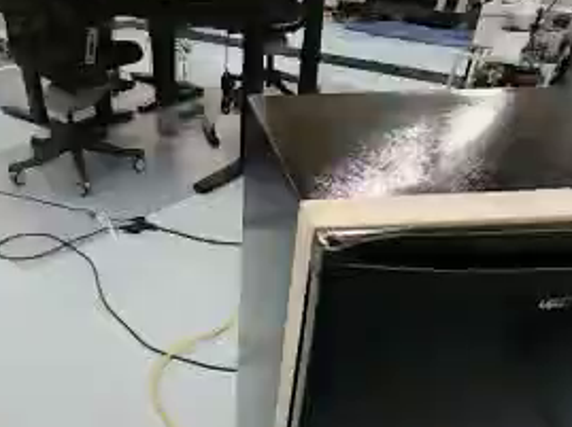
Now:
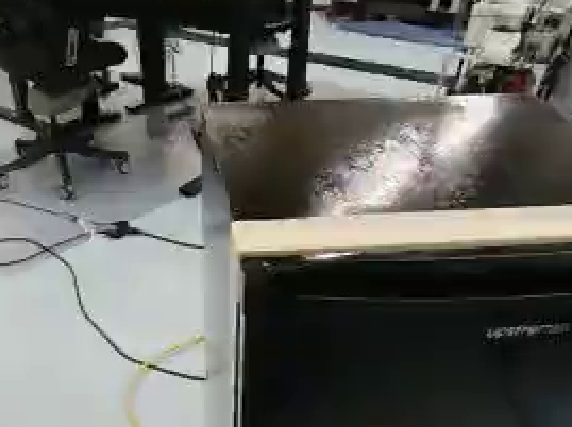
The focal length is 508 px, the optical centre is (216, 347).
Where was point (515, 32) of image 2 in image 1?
[524, 32]
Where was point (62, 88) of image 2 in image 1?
[79, 86]
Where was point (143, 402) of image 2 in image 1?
[168, 392]
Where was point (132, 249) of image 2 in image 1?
[151, 244]
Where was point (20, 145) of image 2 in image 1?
[35, 143]
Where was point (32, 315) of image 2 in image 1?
[54, 308]
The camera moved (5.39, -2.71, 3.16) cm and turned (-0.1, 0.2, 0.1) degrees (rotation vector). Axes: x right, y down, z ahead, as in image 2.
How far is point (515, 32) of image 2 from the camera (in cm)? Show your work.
Match in image 1: (524, 32)
Lens distortion: small
With the camera's turn undone = (524, 32) rotated by (0.1, -0.2, -0.1) degrees = (521, 31)
Parallax in x = 521 − 515 = 6 px, too small to triangulate
Depth by eye ≈ 267.6 cm
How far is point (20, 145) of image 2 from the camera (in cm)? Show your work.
Match in image 1: (35, 143)
Lens distortion: small
With the camera's turn undone = (35, 143) rotated by (0.1, -0.2, -0.1) degrees = (33, 142)
Parallax in x = 33 − 20 = 13 px
Pixels from centre = 33 − 216 = -183 px
Depth = (focal length × move right − pixels from centre × move ahead) / parallax = (508 × 5.39 − (-183) × 3.16) / 13 = (2738.12 − (-578.28)) / 13 = 3316.4 / 13 = 255.1 cm
